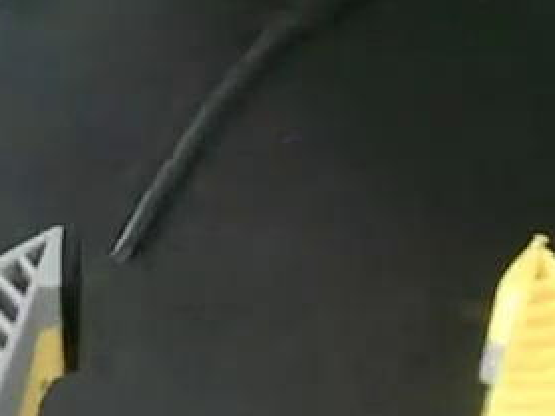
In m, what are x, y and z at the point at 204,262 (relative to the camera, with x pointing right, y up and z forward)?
(-0.016, -0.012, 0.204)

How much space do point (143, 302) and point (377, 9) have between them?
8.3 cm

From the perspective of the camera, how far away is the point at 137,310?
20.4 centimetres

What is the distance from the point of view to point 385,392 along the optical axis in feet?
0.669

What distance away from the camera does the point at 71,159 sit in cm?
20.4

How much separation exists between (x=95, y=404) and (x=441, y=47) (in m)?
0.109

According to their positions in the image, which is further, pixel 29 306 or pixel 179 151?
pixel 179 151

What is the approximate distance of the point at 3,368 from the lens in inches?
3.88

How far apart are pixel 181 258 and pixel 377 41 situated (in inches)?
2.52

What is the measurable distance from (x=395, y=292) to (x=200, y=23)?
0.237ft

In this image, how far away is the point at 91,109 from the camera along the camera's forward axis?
0.204m

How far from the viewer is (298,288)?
20.4cm

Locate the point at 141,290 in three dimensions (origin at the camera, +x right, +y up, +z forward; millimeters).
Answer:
(-30, -19, 204)

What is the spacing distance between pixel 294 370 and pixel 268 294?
0.017 meters

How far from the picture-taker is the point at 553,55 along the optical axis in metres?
0.203

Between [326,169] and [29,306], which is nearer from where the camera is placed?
[29,306]

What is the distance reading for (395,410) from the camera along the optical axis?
0.204 m

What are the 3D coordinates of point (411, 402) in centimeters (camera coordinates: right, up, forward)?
(2.7, -4.0, 20.4)

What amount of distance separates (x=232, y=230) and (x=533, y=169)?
0.064m

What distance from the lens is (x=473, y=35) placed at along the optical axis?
203mm

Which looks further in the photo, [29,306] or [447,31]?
[447,31]
